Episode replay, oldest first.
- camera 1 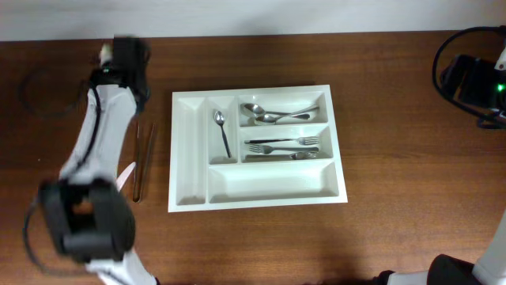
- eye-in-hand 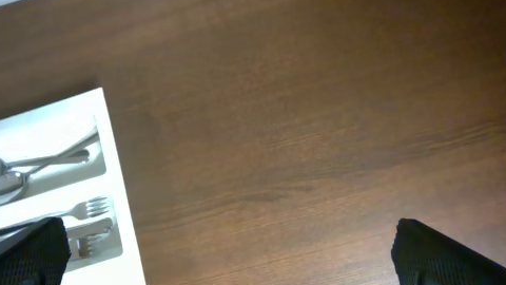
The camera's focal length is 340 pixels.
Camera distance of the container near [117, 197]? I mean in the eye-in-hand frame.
~42.3 cm.
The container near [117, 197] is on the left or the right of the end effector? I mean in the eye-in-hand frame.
Left.
